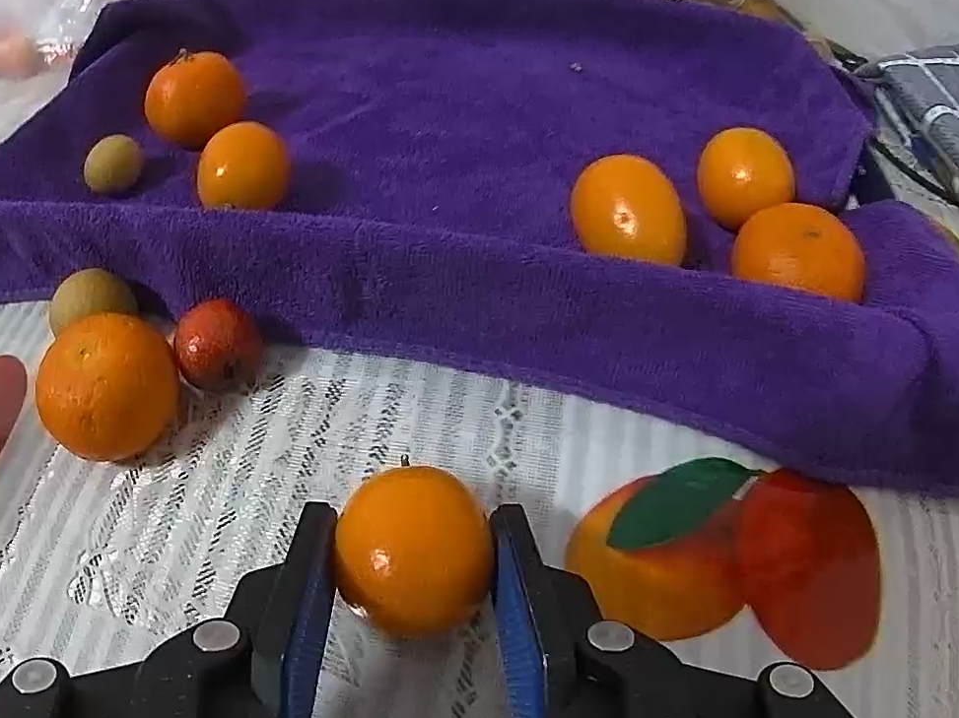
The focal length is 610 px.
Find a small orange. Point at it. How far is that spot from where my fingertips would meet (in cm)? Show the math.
Where the fingertips would meet: at (417, 534), depth ≈ 12.9 cm
Small orange: at (414, 548), depth ≈ 9.8 cm
Ahead = object depth - fingertip depth = 9.8 - 12.9 = -3.1 cm
Right of the fingertips ≈ -0.1 cm
Down from the fingertips ≈ -0.6 cm
Total distance = √(ahead² + right² + down²) = √((-3.1)² + (-0.1)² + (-0.6)²) = 3.2 cm
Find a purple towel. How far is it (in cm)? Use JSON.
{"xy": [442, 112], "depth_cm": 22.8}
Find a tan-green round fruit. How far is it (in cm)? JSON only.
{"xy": [92, 290], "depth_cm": 15.5}
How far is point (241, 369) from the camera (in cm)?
15.2
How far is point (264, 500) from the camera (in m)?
0.139
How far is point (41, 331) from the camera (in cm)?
18.0
